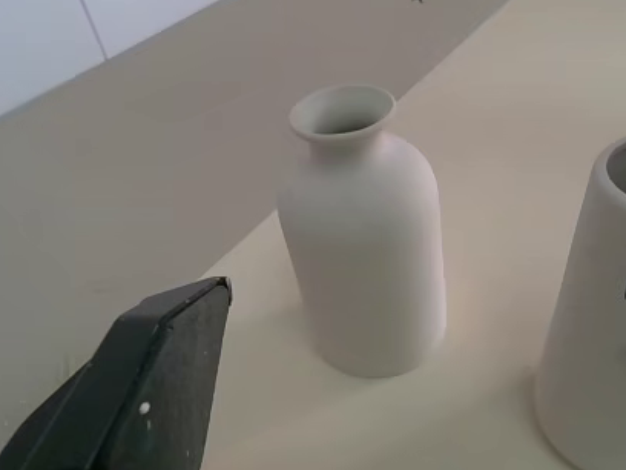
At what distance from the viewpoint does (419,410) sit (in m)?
0.299

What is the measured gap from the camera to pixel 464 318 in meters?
0.338

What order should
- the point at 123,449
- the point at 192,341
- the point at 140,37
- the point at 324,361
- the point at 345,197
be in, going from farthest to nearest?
the point at 140,37 → the point at 324,361 → the point at 345,197 → the point at 192,341 → the point at 123,449

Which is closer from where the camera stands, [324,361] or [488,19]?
[324,361]

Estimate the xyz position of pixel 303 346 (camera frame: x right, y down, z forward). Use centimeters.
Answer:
(-0.5, 6.4, 34.6)

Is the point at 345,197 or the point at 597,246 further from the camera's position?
the point at 345,197

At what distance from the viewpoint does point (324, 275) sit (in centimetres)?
28.1

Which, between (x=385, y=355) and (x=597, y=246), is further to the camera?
(x=385, y=355)

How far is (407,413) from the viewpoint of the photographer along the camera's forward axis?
11.77 inches

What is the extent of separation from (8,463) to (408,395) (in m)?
0.265

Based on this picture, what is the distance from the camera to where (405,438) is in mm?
288

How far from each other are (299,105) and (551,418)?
178mm

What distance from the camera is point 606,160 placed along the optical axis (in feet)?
0.672

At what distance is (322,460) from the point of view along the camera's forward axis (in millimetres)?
289

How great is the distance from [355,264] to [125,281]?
20.6 cm

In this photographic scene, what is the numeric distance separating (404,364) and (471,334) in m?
0.045

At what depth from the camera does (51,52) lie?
687 millimetres

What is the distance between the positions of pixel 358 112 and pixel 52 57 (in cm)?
53.1

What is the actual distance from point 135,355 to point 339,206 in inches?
7.64

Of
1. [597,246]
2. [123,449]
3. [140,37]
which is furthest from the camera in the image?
[140,37]

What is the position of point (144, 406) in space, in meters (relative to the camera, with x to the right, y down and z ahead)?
(-0.018, 0.019, 0.068)

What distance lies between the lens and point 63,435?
0.063 meters

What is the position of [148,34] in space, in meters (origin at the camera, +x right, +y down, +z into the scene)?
(-0.203, -0.248, 0.779)
